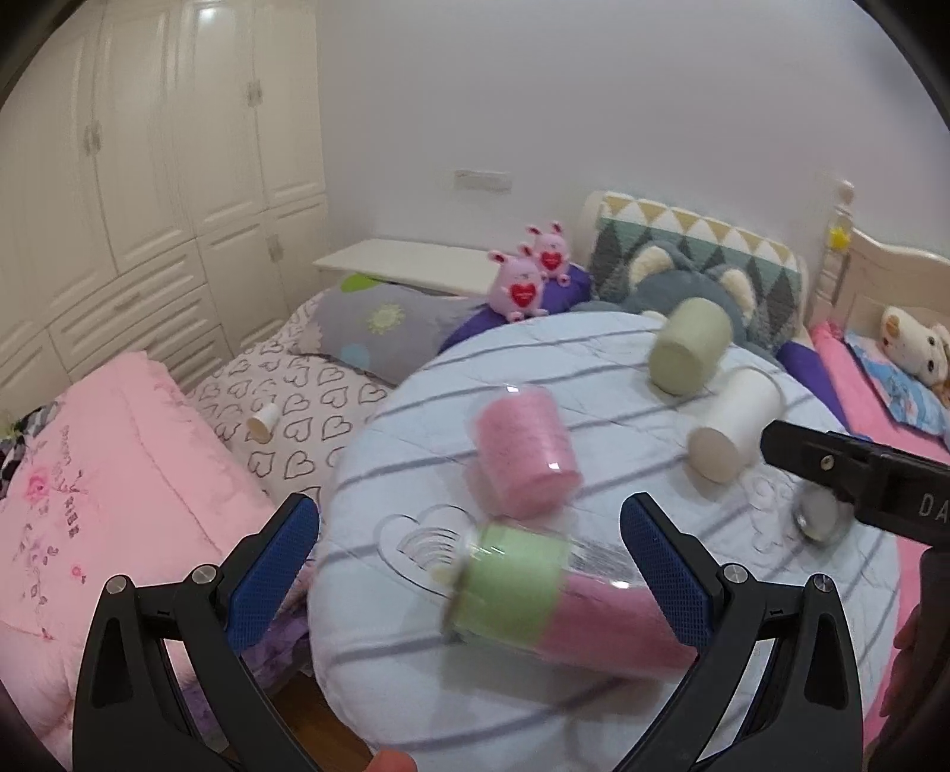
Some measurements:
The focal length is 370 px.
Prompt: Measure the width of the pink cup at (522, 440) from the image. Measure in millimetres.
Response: about 58 millimetres

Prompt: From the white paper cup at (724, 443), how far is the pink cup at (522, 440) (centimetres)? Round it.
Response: about 15 centimetres

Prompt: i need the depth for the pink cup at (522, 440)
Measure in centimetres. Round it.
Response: about 22 centimetres

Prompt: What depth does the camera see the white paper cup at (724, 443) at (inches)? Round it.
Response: about 9 inches

